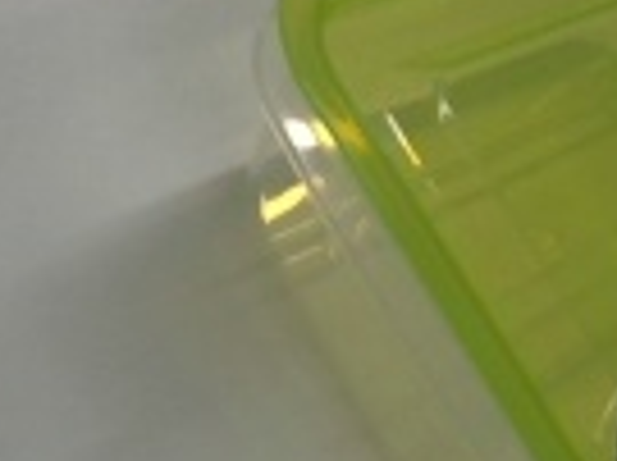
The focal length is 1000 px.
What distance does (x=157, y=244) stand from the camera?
17.6 cm

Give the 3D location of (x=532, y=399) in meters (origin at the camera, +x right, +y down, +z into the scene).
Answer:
(0.030, 0.023, 0.133)

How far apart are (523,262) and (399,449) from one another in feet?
0.175

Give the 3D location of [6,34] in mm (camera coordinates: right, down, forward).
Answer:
(-55, -36, 182)

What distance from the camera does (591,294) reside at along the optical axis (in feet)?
0.711

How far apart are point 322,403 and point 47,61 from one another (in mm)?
80

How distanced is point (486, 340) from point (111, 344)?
6.4cm

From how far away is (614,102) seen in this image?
247 mm

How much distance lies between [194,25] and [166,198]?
0.042 m

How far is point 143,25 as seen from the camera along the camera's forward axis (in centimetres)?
19.8

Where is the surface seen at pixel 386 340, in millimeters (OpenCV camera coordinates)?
(14, 21, 190)

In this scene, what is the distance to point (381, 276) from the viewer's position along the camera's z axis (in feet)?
0.644

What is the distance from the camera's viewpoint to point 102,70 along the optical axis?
0.189 meters

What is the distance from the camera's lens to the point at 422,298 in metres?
0.136

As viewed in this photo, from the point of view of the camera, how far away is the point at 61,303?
163 mm

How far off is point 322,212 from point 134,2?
5.6cm

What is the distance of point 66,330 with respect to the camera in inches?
6.33
